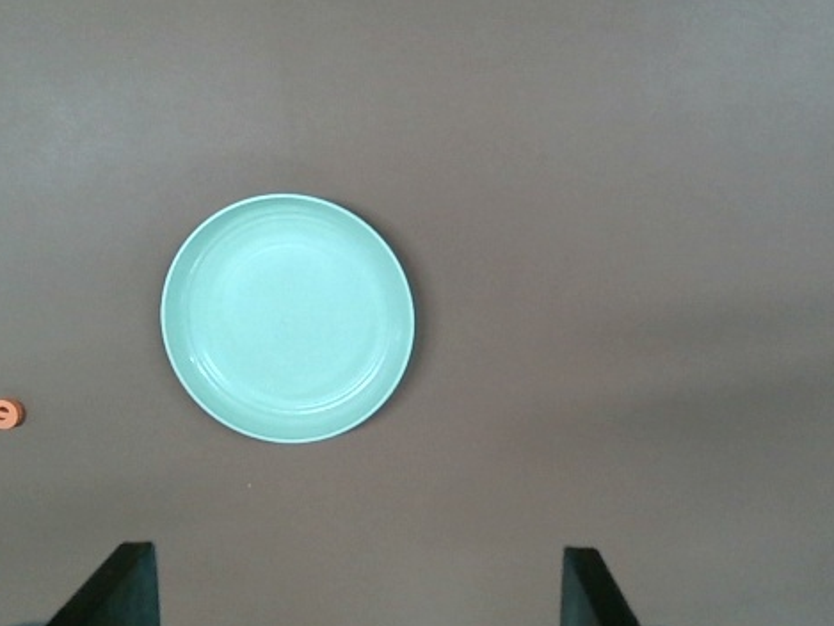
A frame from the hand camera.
(1) Which way is the green plate seen at (287,296) from the fingertips, left or right, and how far?
Solution: left by 0.086 m
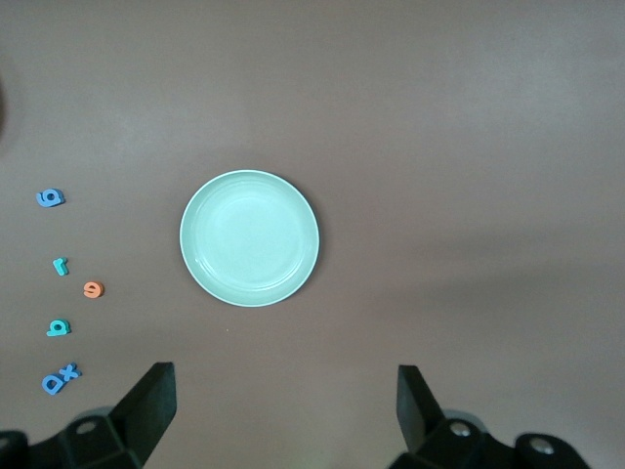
(2) Which way is the green plate seen at (248,227) from the fingertips, left or right, and how far?
Solution: left by 0.083 m
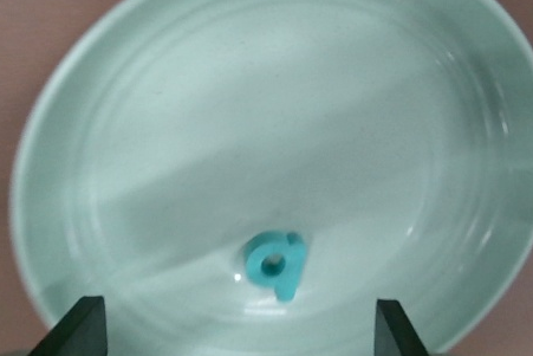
(3) Which way is the green plate seen at (327,88) from the fingertips, left or right, and how far?
Solution: right by 0.031 m
